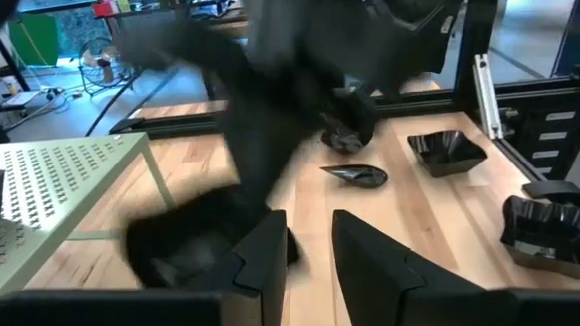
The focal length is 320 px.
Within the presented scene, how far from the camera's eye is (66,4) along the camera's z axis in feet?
13.126

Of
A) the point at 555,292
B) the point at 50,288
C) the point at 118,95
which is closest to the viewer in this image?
the point at 555,292

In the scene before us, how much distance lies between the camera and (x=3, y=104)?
357.7 centimetres

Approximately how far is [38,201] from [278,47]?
0.793ft

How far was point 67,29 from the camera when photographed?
4.094 metres

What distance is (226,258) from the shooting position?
0.070m

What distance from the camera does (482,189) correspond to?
1.441 feet

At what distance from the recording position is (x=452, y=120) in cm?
61.0

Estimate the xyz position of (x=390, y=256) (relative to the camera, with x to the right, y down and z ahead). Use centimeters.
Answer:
(2.2, 2.1, 7.2)

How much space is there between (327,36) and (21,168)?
0.335 metres

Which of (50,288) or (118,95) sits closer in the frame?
(50,288)

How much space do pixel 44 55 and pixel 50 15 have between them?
0.502 metres

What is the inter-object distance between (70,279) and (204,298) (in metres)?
0.454

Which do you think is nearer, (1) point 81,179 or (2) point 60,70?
(1) point 81,179

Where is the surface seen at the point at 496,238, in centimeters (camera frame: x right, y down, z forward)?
(23.3, 8.6, 36.6)

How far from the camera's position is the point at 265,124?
0.180m

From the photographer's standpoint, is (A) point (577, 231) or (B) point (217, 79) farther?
(A) point (577, 231)

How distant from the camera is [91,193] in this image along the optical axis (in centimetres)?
26.7

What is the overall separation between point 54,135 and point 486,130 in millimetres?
3610

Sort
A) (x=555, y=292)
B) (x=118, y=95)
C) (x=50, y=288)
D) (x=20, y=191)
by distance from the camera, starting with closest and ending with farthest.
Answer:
(x=555, y=292) < (x=20, y=191) < (x=50, y=288) < (x=118, y=95)

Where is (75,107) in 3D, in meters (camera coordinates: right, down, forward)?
(-2.513, -0.654, 3.705)

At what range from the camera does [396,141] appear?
0.571 m

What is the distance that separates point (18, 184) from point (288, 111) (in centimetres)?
27.8
